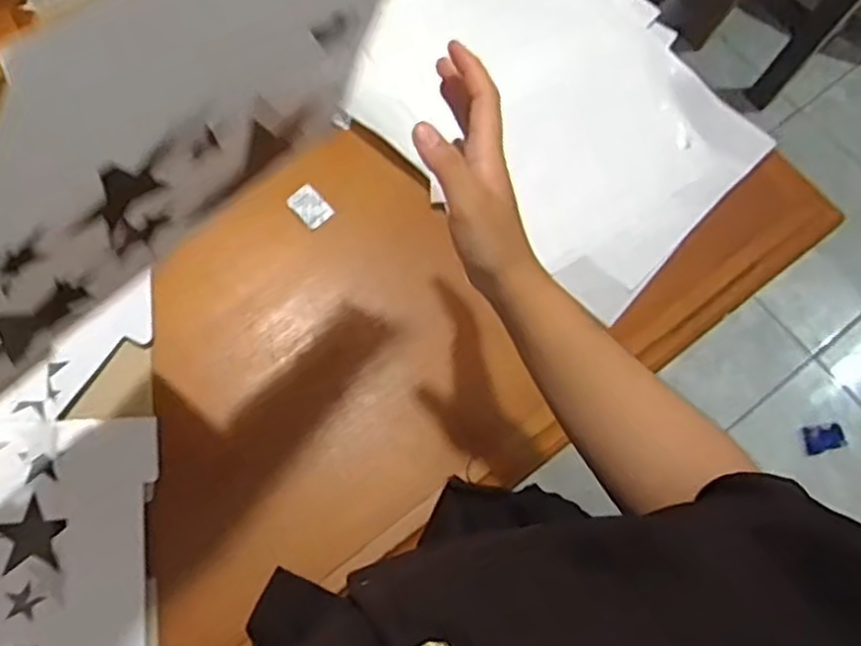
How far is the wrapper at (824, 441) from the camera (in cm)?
139.0
